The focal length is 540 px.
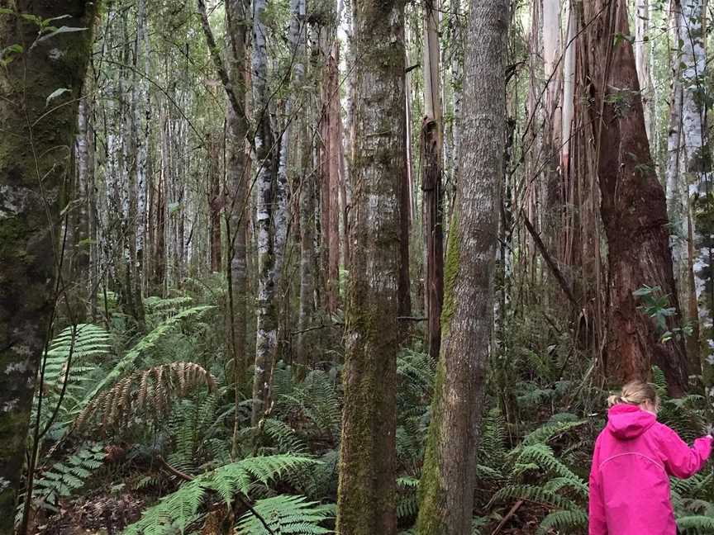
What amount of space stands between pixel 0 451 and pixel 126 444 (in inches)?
119

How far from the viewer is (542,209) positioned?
33.9ft

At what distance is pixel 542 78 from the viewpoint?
9625 millimetres

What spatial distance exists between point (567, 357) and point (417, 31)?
5182 millimetres

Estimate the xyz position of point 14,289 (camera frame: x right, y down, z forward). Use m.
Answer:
(-1.29, 0.08, 2.04)

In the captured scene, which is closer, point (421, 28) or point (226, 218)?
point (226, 218)

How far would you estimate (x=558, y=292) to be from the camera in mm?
9211

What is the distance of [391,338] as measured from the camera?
9.77 ft

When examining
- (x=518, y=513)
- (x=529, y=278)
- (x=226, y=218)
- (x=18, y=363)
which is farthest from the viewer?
(x=529, y=278)

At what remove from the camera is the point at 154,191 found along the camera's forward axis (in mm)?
15969

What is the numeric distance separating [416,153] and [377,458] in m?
16.4

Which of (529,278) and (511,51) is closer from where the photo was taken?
(511,51)

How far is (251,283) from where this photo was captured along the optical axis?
1082 cm

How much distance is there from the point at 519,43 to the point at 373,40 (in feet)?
14.2

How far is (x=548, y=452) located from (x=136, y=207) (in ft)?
27.9

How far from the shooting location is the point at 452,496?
3117 mm

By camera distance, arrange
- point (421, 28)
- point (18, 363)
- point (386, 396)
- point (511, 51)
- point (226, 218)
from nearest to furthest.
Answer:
1. point (18, 363)
2. point (386, 396)
3. point (226, 218)
4. point (511, 51)
5. point (421, 28)

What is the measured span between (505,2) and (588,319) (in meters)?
5.16

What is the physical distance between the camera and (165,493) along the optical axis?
433cm

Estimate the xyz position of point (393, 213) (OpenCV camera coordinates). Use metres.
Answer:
(0.20, -0.30, 3.02)

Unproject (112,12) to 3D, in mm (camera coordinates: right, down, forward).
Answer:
(-4641, -4845, 10312)

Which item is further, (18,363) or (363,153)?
(363,153)

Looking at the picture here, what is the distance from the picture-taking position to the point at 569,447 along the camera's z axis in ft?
17.1
